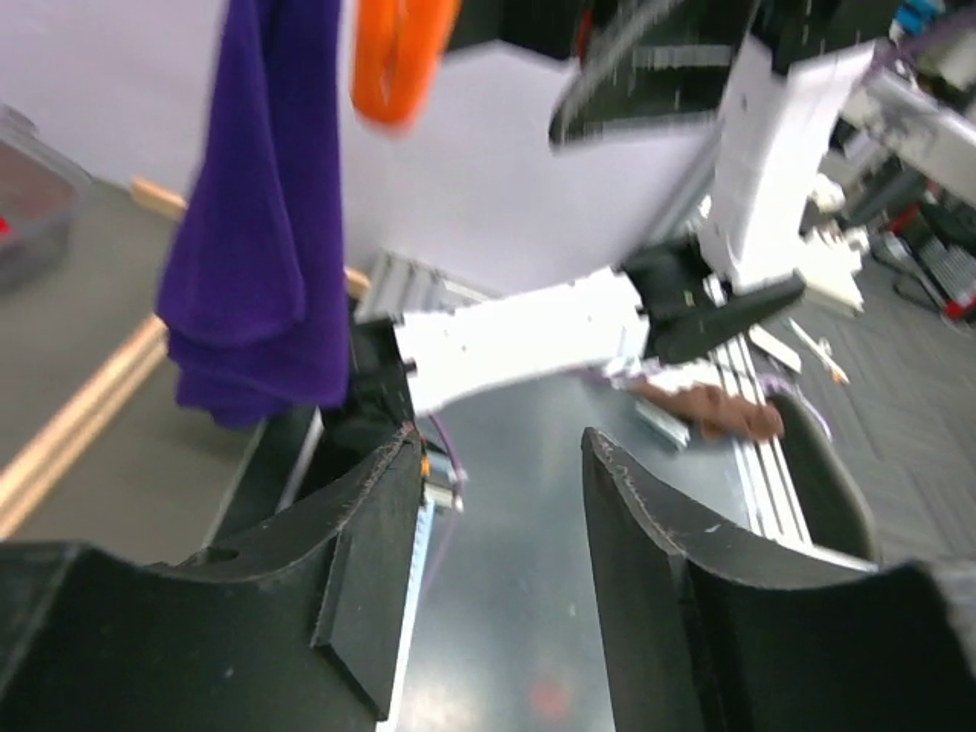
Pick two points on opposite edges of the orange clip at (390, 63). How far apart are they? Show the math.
Actual size: about 2.1 cm
Edge pixels: (354, 61), (436, 67)
Apparent size = sqrt((436 - 354)^2 + (67 - 61)^2) = 82 px
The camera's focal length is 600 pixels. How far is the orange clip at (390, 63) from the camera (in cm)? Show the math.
Distance = focal length * actual size / apparent size = 600 * 2.1 / 82 = 15.4 cm
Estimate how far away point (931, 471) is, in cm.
248.9
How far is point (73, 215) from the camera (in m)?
0.52
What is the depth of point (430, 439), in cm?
59.8
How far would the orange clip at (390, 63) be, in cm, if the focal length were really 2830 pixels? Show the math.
Distance = focal length * actual size / apparent size = 2830 * 2.1 / 82 = 72.5 cm
